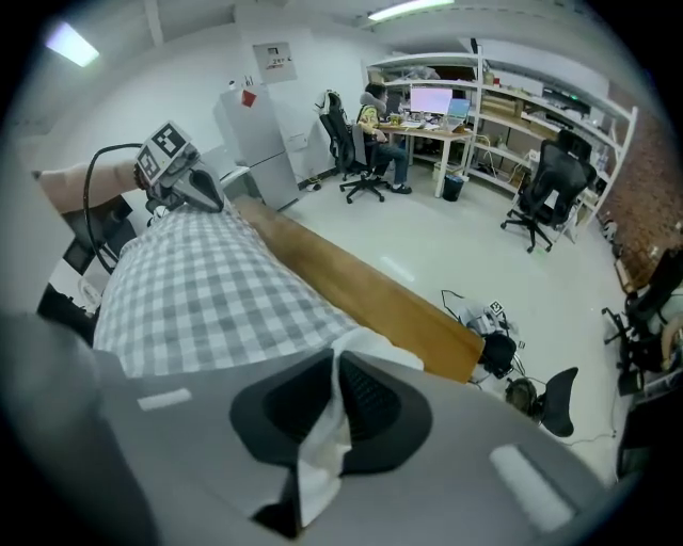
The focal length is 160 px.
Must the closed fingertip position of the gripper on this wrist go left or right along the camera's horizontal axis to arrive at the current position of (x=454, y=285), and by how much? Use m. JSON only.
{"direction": "right", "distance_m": 0.727}

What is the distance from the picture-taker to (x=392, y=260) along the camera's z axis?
3.794ft

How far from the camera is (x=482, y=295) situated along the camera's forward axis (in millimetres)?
856

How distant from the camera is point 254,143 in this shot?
125.7cm

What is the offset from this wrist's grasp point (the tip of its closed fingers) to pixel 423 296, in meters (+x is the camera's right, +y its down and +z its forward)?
(0.497, 0.103, 0.835)

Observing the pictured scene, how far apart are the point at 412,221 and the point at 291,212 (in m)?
1.34

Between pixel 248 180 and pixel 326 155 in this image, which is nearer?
pixel 248 180

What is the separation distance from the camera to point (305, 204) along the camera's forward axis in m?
1.90

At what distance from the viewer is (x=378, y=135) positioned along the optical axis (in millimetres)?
1192

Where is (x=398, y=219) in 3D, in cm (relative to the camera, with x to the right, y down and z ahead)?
(50.8, -48.3, 142.7)

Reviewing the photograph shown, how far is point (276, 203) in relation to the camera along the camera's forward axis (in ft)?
5.84

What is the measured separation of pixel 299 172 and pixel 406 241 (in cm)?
171.9

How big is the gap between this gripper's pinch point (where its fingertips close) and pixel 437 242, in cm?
134.0

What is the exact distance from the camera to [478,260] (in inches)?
39.72

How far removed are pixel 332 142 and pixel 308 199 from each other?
0.86 m

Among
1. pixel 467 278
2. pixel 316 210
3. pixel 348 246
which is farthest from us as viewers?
pixel 316 210

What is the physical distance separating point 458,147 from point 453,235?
167.1 cm

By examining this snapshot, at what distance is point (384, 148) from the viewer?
4.392 ft

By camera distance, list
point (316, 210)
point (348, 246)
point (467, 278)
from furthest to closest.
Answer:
point (316, 210)
point (348, 246)
point (467, 278)

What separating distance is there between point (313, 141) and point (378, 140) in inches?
43.24

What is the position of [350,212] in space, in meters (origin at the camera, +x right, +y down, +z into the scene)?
(0.073, -0.600, 1.613)

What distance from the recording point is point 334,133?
1204 mm

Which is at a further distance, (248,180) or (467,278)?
(248,180)

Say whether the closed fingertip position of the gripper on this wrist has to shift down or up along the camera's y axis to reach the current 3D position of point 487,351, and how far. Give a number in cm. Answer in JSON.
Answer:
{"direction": "down", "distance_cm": 26.6}

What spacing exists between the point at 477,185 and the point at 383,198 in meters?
1.36

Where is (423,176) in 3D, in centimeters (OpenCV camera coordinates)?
(106.6, -127.4, 188.1)

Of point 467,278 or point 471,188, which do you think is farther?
point 471,188
